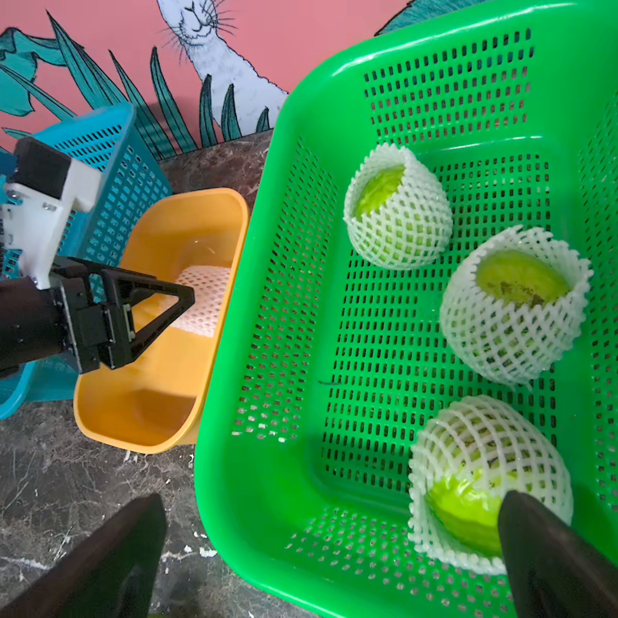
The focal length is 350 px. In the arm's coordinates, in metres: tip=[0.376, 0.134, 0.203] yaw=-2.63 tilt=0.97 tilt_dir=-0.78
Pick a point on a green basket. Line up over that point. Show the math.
Green basket: pixel (537, 101)
Where the gripper would land: (422, 504)
Gap right in the picture ≈ 0.131 m
Gap up in the picture ≈ 0.275 m
Picture right, in the arm's axes = (cos(yaw), sin(yaw)) = (cos(-2.63), sin(-2.63)) = (-0.872, -0.490)
Picture up, in the arm's axes = (-sin(yaw), cos(yaw)) = (0.490, -0.872)
Move = gap right × picture right + gap up × picture up = 0.131 × (-0.872, -0.490) + 0.275 × (0.490, -0.872) = (0.021, -0.304) m
Goal = tip + move = (0.376, 0.134) + (0.021, -0.304) = (0.397, -0.170) m
Distance to move = √(0.021² + (-0.304)²) = 0.305 m
Lined up already (within 0.02 m)? 0.305 ≥ 0.02, so no
